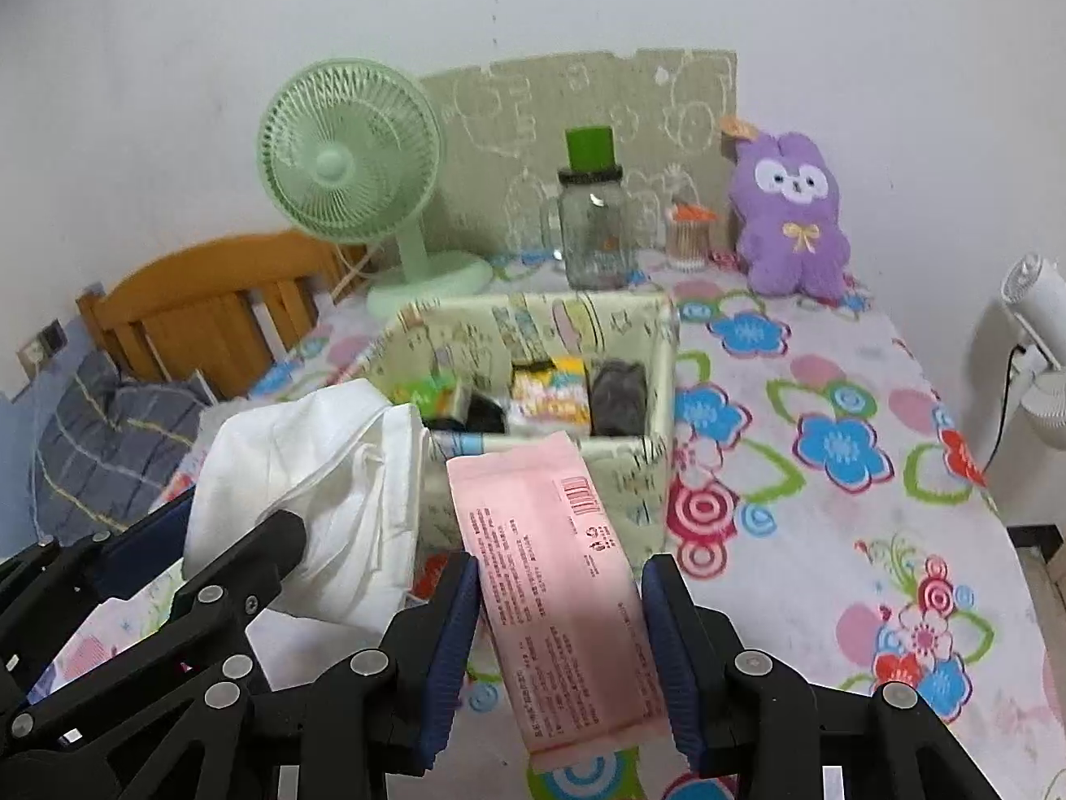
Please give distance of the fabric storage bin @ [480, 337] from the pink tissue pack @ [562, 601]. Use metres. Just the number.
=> 0.277
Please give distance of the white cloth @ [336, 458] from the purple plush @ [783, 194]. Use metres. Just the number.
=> 0.536
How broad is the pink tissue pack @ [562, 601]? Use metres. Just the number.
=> 0.036
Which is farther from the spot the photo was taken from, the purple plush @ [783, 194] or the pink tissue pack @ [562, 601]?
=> purple plush
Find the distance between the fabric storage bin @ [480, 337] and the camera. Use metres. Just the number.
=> 0.359
